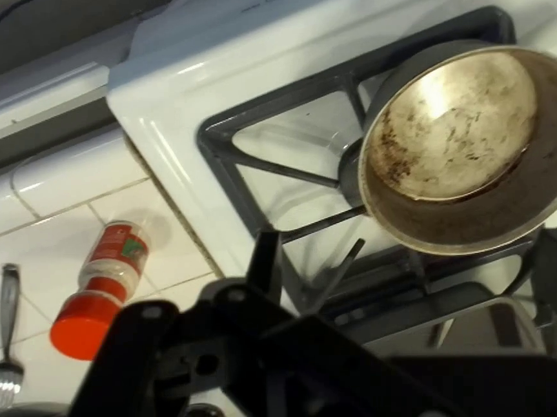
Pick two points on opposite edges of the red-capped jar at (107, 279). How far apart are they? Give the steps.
Real size: about 12.0 cm
Edges: (68, 356), (136, 224)
Size in the image = sqrt((136 - 68)^2 + (356 - 224)^2) = 148 px
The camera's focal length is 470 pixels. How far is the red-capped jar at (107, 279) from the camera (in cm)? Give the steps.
Distance from the camera = focal length * real size / size in the image = 470 * 12.0 / 148 = 38.1 cm
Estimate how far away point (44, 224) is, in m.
0.409
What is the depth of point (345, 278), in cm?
49.8
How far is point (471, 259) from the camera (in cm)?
48.3
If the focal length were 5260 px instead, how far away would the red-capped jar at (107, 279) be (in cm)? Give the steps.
Distance from the camera = focal length * real size / size in the image = 5260 * 12.0 / 148 = 426.5 cm
